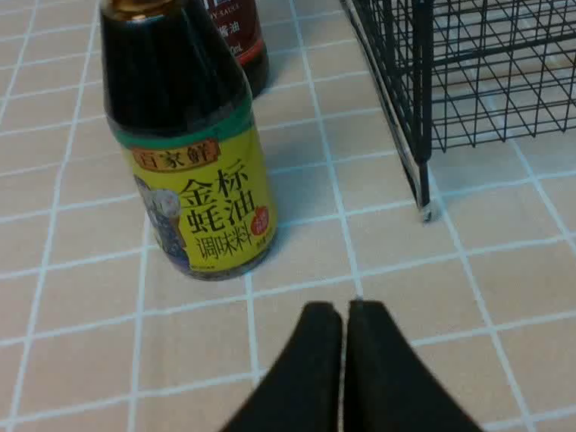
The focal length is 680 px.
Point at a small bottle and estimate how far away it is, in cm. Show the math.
Position in the image: (176, 86)
Endpoints: (105, 100), (243, 70)
Apparent size = sqrt((243 - 105)^2 + (100 - 70)^2) = 141 px
Real size: about 5.0 cm
Distance = focal length * real size / apparent size = 680 * 5.0 / 141 = 24.1 cm
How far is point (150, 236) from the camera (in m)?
0.331
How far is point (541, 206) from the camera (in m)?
0.324
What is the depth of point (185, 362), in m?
0.277
